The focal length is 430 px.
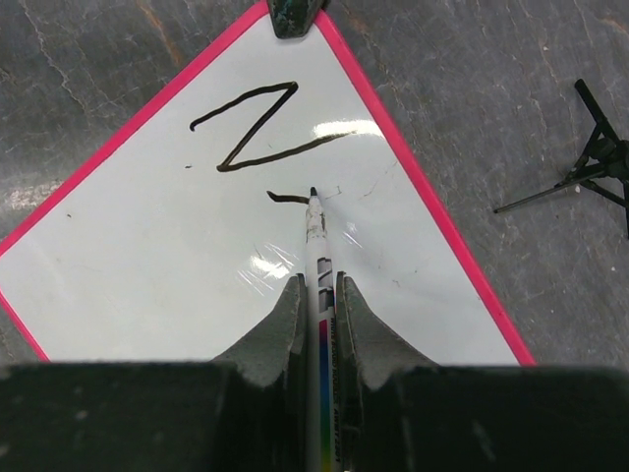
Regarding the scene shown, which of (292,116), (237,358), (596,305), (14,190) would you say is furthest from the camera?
(596,305)

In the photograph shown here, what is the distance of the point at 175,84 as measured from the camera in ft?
0.66

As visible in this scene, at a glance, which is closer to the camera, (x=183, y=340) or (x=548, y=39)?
(x=183, y=340)

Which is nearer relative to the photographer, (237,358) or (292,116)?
(237,358)

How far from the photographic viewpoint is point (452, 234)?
17.8cm

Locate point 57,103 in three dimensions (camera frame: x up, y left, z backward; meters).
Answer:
(0.100, 0.195, -0.327)

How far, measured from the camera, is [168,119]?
206 mm

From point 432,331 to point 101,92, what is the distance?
305mm

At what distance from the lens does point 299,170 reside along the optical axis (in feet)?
0.63

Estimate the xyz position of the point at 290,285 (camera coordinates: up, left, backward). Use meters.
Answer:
(-0.015, 0.007, -0.127)

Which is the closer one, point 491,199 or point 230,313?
point 230,313

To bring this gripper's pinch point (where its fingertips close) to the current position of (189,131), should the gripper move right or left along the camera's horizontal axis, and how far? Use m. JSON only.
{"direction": "left", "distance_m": 0.063}

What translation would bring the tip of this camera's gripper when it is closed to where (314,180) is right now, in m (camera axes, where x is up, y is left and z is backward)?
(0.042, 0.004, -0.042)

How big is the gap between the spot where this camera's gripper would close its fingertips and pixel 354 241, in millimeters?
49

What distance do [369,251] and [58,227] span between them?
0.18 m

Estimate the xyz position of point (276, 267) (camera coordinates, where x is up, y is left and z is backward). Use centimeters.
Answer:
(-1.6, 1.9, -21.1)

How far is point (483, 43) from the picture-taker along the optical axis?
432 millimetres

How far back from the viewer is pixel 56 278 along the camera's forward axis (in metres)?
0.26

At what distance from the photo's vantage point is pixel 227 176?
205 mm

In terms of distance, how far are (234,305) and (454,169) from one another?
279 mm

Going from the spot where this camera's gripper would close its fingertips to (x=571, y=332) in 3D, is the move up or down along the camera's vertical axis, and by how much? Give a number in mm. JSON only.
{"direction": "down", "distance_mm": 85}

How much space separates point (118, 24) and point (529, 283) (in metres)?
0.44

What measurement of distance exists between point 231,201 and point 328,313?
117 millimetres

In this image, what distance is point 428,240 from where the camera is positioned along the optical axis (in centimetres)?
18.2

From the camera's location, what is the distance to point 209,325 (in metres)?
0.23

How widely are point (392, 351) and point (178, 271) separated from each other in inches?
6.86

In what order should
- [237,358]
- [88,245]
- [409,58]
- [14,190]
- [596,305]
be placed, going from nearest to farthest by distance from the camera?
[237,358], [88,245], [14,190], [409,58], [596,305]
